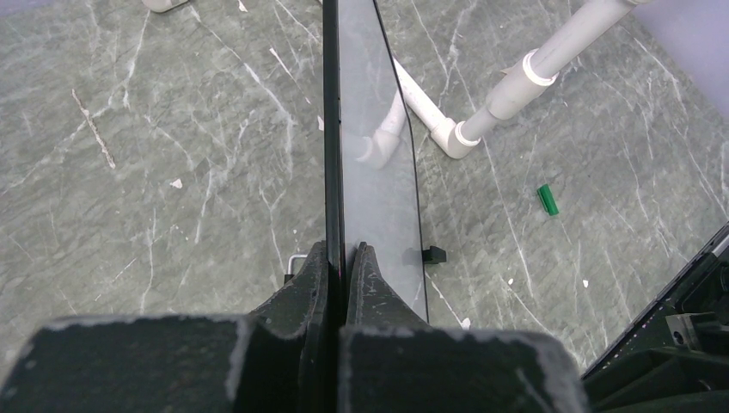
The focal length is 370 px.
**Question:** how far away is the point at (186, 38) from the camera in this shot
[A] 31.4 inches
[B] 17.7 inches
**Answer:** [B]

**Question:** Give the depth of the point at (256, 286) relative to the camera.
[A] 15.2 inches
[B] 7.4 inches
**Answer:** [A]

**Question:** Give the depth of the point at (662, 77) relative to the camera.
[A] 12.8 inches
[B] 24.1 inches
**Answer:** [B]

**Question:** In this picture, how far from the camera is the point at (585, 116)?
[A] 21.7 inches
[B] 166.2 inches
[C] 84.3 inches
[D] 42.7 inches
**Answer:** [A]

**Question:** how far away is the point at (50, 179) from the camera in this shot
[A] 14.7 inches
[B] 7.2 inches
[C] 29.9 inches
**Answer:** [A]

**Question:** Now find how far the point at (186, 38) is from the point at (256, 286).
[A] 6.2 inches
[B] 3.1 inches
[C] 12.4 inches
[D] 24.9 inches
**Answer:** [C]

